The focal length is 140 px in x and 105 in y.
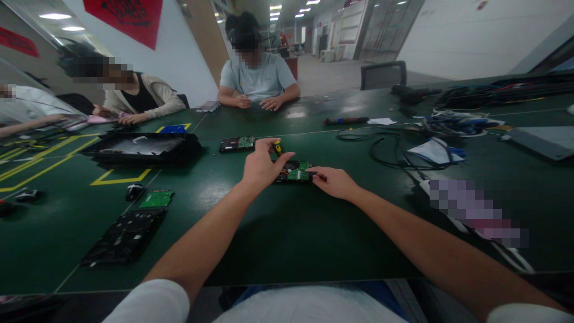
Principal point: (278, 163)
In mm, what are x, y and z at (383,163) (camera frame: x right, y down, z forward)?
(324, 0, 439)

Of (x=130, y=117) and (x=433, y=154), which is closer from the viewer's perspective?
(x=433, y=154)

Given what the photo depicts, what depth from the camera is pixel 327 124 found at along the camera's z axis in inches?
26.34

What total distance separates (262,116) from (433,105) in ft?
2.990

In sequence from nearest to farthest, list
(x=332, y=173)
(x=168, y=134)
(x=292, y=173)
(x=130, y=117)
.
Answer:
(x=332, y=173) < (x=292, y=173) < (x=168, y=134) < (x=130, y=117)

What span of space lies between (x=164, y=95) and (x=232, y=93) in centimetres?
46.9

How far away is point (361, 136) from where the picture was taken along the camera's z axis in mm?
565

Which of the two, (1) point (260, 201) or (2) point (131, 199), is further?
(2) point (131, 199)

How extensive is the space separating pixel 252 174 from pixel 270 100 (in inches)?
30.08

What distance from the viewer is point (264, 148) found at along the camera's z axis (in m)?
0.279

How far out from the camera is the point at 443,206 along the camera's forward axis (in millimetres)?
316

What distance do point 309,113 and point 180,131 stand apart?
684 mm

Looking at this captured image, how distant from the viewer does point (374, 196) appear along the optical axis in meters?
0.301

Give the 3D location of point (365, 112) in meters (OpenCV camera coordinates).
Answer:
(0.452, -0.354, 0.740)

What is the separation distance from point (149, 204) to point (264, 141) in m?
0.408

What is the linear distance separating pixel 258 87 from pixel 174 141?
0.873m

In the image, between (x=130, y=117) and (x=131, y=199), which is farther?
(x=130, y=117)

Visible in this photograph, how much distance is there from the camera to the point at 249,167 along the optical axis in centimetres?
28.2

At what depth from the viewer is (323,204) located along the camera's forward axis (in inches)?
15.27

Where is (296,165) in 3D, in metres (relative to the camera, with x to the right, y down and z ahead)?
(0.057, 0.006, 0.449)

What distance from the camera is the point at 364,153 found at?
48.8 centimetres

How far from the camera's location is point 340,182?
337 mm

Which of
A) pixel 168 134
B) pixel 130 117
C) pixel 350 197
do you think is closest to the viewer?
pixel 350 197
